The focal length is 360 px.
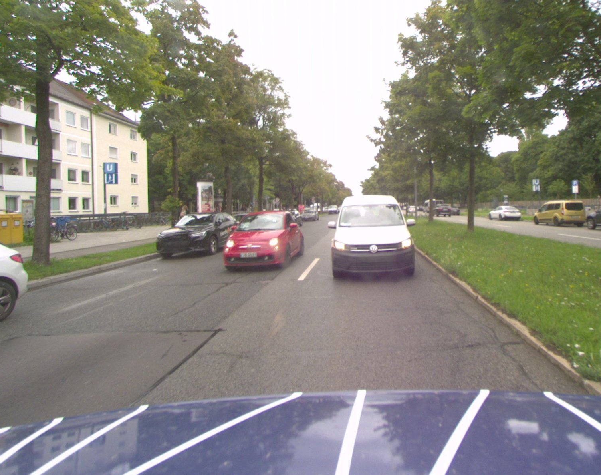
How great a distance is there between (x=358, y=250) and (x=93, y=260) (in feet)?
33.4

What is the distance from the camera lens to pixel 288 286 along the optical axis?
799 cm

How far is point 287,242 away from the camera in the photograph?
32.7ft

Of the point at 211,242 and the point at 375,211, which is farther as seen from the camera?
the point at 211,242

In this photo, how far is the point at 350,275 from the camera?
701 cm

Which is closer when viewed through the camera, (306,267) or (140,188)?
(306,267)

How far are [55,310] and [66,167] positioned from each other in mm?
38706

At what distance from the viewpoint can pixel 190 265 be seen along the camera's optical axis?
1226 centimetres

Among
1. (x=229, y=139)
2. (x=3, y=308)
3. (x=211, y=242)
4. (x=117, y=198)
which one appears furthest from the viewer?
(x=117, y=198)

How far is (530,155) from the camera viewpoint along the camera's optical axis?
70.6m

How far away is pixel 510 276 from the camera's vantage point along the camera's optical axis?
6.39 m

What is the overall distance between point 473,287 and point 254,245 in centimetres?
536

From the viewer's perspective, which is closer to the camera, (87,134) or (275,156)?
(275,156)

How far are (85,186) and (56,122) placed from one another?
278 inches

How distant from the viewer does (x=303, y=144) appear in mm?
31752

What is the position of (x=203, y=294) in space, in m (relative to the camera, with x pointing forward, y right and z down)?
(7.90, -1.85, 1.11)

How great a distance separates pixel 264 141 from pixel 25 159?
78.0 feet

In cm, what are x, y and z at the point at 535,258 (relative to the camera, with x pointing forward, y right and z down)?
(827, 590, 55)

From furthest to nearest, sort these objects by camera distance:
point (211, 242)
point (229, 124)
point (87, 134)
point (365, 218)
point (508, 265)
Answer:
point (87, 134) > point (229, 124) > point (211, 242) > point (365, 218) > point (508, 265)

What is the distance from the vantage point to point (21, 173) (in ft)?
119

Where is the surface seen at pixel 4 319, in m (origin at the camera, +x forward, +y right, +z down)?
(6.54, -4.37, 1.21)

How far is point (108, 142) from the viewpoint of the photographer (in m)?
46.8

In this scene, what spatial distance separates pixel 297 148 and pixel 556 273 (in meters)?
26.0
